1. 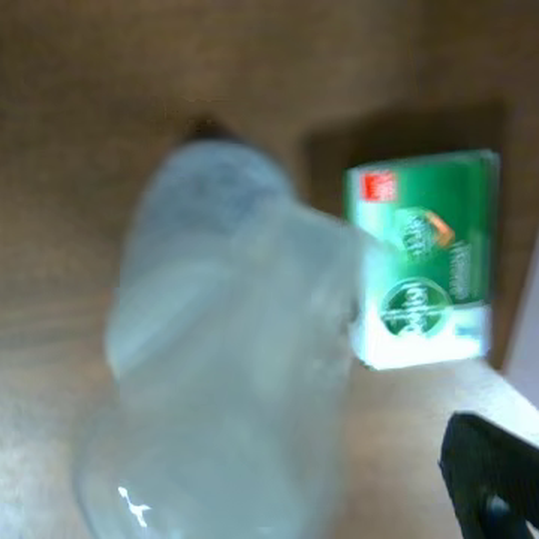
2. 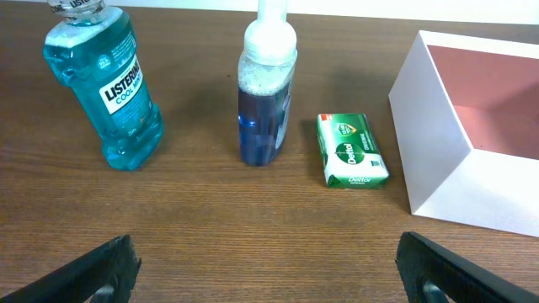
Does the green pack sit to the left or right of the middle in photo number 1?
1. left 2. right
2. right
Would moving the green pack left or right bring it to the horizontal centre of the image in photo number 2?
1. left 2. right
1. left
